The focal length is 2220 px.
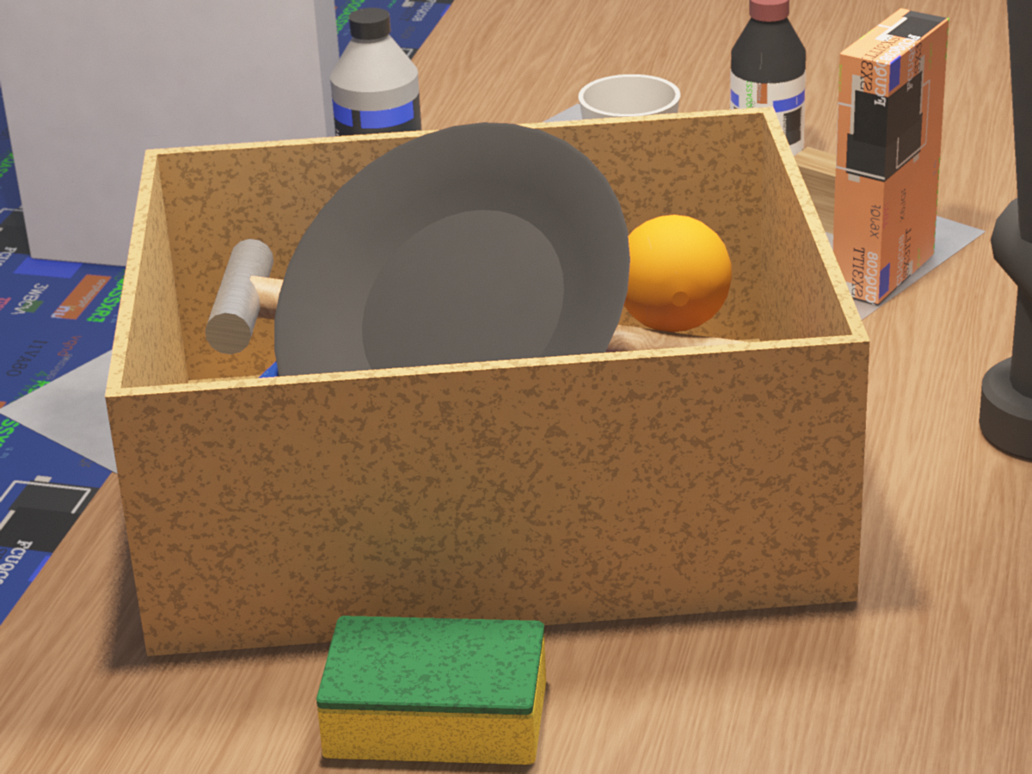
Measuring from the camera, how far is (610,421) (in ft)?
3.870

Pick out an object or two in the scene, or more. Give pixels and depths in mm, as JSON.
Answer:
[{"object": "box", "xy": [888, 152], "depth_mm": 1481}, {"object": "sponge", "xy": [433, 690], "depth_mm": 1141}]

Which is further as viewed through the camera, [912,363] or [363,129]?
[363,129]

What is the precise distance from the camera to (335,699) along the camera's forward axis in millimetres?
1137

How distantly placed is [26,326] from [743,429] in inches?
70.43

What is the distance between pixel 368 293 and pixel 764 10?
473mm

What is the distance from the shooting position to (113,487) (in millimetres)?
1387

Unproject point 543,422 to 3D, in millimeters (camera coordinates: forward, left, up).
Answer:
(1177, -14, -19)

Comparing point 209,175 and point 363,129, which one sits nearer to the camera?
point 209,175

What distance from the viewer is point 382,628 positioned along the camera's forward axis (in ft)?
3.893

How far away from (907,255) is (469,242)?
388 mm

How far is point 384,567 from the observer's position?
3.996ft

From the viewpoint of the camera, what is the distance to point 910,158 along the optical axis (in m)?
1.514

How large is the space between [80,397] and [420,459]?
1.251 ft

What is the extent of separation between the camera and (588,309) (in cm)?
125.2

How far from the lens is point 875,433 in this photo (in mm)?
1403

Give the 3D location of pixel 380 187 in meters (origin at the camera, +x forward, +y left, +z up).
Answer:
(1.339, 0.082, 0.120)

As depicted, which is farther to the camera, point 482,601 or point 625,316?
point 625,316
